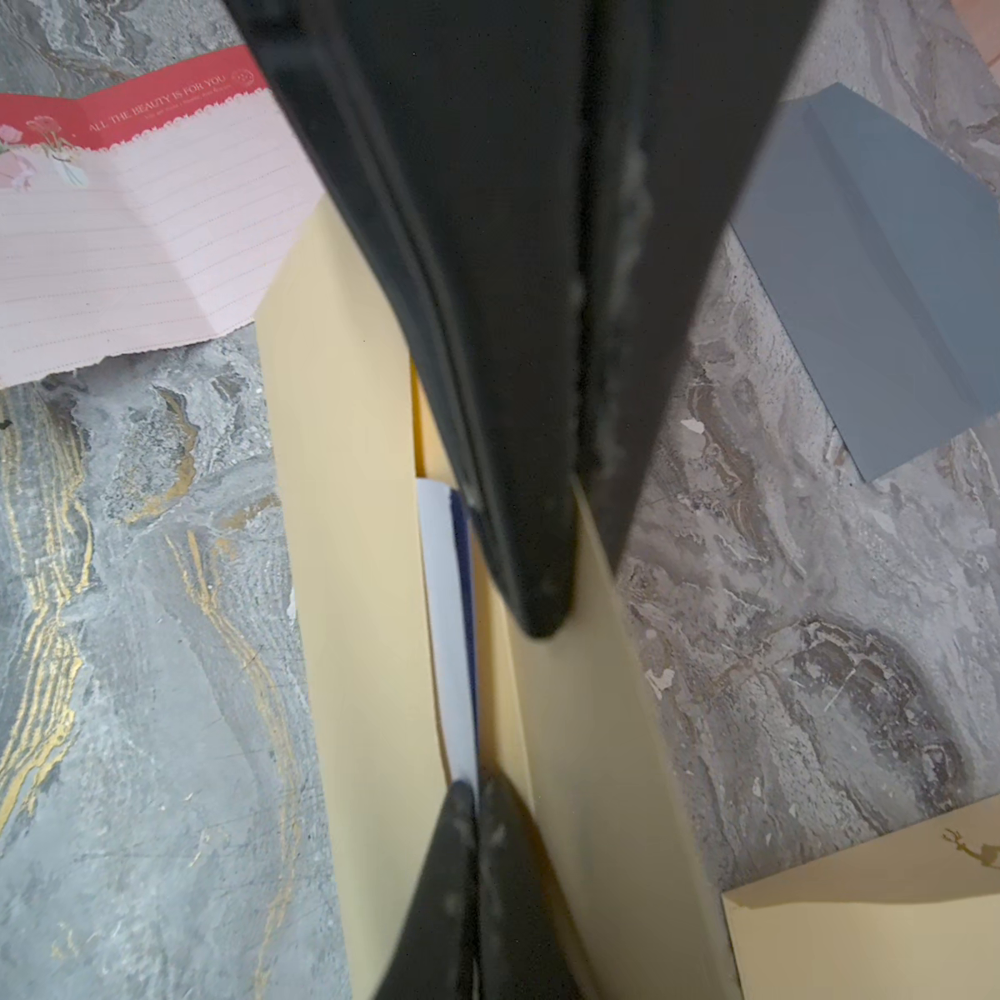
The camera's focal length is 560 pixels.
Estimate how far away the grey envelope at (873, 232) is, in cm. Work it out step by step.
Physical size ~ 22.5 cm
Edges: (804, 99), (973, 425)
Apparent size = sqrt((973 - 804)**2 + (425 - 99)**2) = 367 px
Distance = focal length * physical size / apparent size = 560 * 22.5 / 367 = 34.3 cm
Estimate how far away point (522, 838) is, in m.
0.08
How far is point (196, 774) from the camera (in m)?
0.20
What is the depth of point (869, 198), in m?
0.36
